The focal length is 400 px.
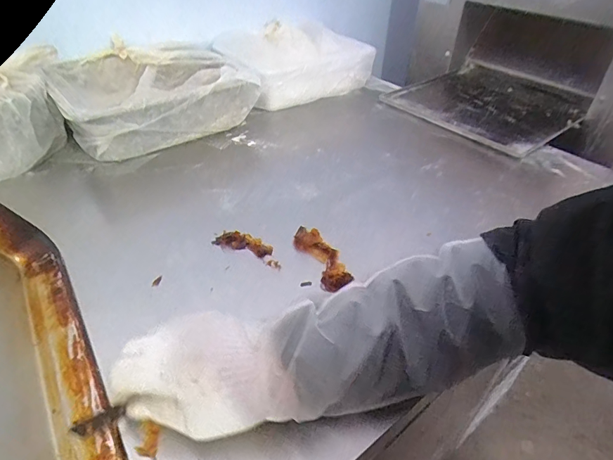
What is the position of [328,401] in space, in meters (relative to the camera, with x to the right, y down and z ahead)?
(0.017, 0.135, 0.316)

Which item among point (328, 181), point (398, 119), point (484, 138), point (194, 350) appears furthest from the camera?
point (398, 119)

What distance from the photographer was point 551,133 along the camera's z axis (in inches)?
31.98

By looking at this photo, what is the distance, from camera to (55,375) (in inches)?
14.84

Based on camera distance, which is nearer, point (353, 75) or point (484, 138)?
point (484, 138)

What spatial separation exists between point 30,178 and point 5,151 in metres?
0.054

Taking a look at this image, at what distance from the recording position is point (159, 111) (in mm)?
644

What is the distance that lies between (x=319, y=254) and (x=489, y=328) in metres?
0.229

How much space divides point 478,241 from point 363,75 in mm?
641

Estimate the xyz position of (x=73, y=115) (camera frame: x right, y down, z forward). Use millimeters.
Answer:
(-342, -169, 592)

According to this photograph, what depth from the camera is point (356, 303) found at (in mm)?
350

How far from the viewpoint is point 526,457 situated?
107.6 cm

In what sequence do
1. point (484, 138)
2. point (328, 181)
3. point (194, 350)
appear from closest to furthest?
point (194, 350)
point (328, 181)
point (484, 138)

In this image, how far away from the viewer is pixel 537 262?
13.24 inches

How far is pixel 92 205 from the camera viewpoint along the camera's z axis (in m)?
0.715

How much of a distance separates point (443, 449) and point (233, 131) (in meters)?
0.819

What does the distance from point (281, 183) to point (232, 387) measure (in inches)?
15.53

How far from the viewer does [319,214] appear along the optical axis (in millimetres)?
607

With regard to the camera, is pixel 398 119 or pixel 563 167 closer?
pixel 563 167

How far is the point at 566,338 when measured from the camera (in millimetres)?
354

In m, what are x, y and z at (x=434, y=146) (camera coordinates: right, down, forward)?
(0.240, -0.156, 0.756)

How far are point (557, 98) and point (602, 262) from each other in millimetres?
761
